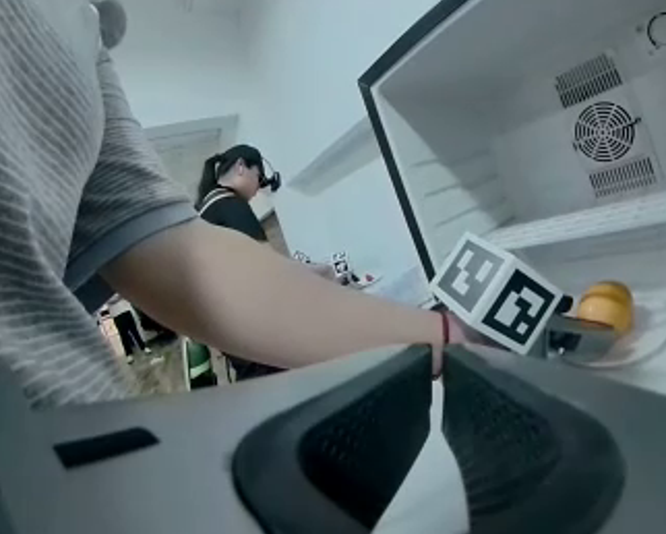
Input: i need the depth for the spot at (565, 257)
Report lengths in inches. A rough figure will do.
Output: Roughly 16 inches.
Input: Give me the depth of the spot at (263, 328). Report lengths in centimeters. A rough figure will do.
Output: Roughly 26 centimeters.
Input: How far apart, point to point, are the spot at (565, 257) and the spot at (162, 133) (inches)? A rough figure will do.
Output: Roughly 98 inches.
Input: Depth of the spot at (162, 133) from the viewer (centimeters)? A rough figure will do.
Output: Roughly 208 centimeters.
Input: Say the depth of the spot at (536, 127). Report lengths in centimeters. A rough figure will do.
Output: Roughly 35 centimeters.
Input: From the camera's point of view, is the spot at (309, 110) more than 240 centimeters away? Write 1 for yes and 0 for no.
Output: 0
